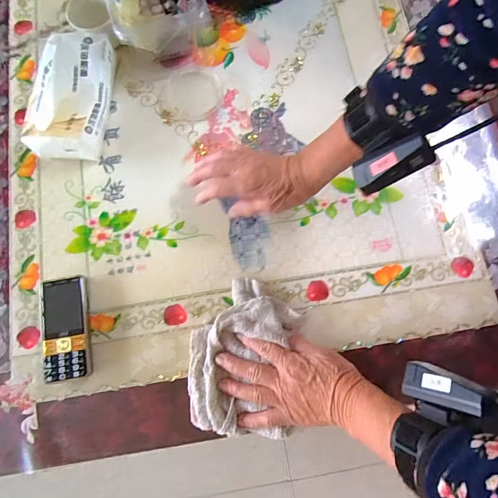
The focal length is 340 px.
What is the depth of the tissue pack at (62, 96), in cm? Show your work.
Opposite edges: (83, 31), (58, 158)
True size ≈ 18.6 cm
Size in pixels = √((83 − 58)² + (158 − 31)²) = 129 px
Distance = focal length × true size / size in pixels = 340 × 18.6 / 129 = 49.0 cm
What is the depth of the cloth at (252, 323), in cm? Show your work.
Opposite edges: (259, 282), (195, 428)
True size ≈ 19.3 cm
Size in pixels = √((259 − 195)² + (428 − 282)²) = 159 px
Distance = focal length × true size / size in pixels = 340 × 19.3 / 159 = 41.3 cm
